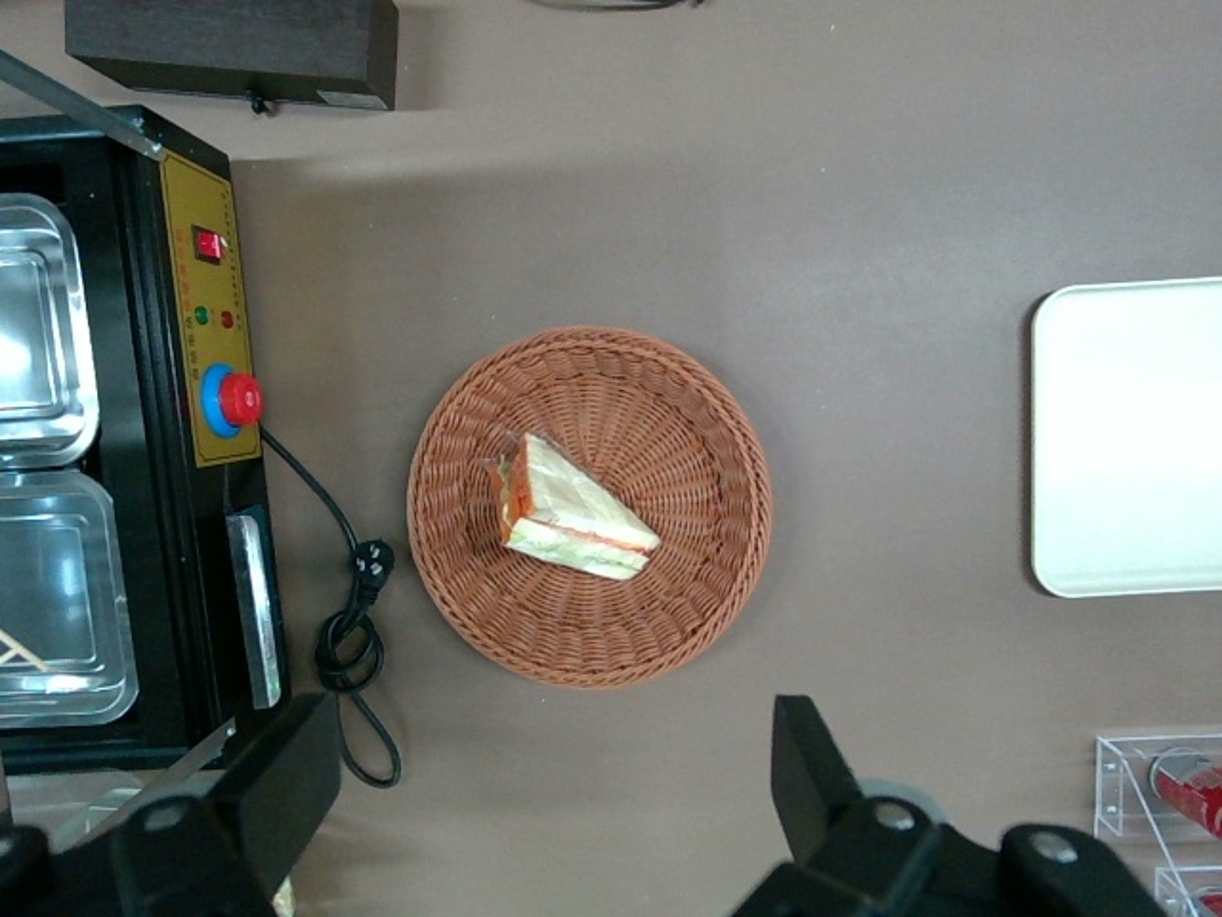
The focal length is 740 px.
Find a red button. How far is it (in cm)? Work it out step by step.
Location: (239, 390)
Edge pixels: (241, 373), (241, 425)
Apparent span = 425 - 373 = 52 px
True span: about 4.0 cm
Distance = focal length * true span / apparent span = 740 * 4.0 / 52 = 56.9 cm
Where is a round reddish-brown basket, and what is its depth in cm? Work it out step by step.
Location: (621, 400)
Edge pixels: (409, 507), (770, 507)
Apparent span = 770 - 409 = 361 px
True span: about 28.9 cm
Distance = focal length * true span / apparent span = 740 * 28.9 / 361 = 59.2 cm
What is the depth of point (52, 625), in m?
0.541
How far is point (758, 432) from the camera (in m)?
0.637
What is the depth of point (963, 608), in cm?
64.8
